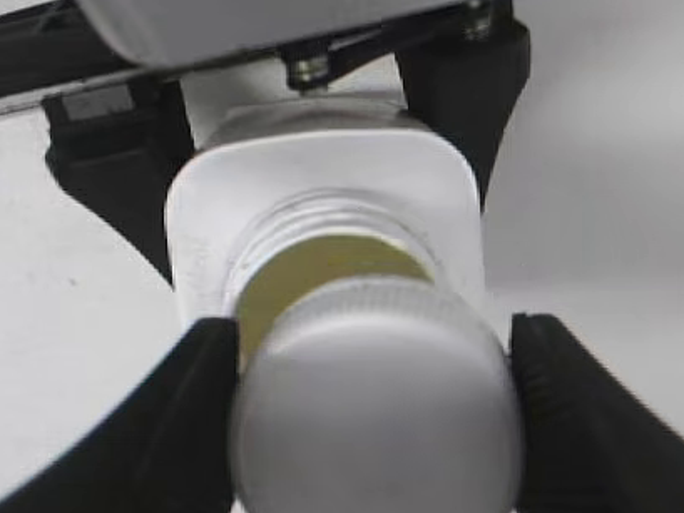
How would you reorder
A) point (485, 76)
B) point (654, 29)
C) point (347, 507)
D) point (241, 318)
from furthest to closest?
point (654, 29), point (485, 76), point (241, 318), point (347, 507)

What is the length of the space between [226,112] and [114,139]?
7.6cm

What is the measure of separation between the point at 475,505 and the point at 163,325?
0.171 metres

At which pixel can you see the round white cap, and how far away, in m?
(378, 446), 0.105 m

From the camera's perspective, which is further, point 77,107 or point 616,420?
point 77,107

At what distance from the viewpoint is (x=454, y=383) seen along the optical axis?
10.2 cm

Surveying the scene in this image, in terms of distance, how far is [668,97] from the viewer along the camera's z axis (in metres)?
0.244

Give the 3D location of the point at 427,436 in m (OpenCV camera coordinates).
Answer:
(0.011, 0.023, 0.104)

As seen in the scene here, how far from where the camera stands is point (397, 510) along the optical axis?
107 millimetres

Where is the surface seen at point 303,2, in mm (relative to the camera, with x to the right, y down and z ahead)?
(-4, -29, 92)

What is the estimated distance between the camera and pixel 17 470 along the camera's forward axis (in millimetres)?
270

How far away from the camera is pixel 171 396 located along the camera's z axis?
0.095 meters

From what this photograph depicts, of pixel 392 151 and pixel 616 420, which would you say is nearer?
pixel 616 420

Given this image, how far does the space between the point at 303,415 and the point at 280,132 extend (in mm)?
61

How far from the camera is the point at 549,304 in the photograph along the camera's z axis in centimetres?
25.9

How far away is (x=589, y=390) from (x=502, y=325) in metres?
0.167

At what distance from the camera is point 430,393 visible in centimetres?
10.3

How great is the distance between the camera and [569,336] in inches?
4.30
